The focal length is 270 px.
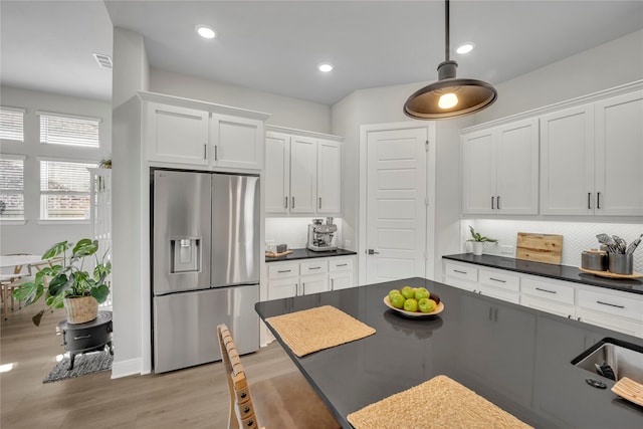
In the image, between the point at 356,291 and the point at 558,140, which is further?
the point at 558,140

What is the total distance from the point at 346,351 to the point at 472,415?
18.6 inches

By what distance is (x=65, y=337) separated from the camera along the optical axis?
2.54m

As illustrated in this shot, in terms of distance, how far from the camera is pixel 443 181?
335 centimetres

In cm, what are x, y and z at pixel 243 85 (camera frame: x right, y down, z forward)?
(-101, -167, 354)

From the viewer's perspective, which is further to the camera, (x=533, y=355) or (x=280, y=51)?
(x=280, y=51)

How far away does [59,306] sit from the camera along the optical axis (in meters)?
2.69

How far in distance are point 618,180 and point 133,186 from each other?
13.9ft

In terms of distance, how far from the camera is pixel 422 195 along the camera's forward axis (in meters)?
3.34

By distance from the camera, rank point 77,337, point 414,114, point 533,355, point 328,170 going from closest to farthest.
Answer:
point 533,355 → point 414,114 → point 77,337 → point 328,170

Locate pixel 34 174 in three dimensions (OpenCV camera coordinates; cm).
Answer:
(-466, -65, 443)

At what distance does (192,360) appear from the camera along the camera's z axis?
2.59m

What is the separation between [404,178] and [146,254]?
2895mm

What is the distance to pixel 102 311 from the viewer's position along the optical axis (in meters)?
2.98

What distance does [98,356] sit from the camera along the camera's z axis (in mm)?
2824

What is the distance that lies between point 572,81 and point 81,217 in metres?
7.15

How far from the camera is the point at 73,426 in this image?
6.21 ft

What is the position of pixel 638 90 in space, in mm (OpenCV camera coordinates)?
(2500, -975, 2154)

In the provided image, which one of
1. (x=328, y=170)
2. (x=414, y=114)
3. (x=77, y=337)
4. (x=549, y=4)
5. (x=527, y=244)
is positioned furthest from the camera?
(x=328, y=170)

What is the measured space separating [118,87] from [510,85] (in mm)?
4193

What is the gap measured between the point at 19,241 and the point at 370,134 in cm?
569

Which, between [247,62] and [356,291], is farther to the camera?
[247,62]

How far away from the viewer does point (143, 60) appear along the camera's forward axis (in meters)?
2.58
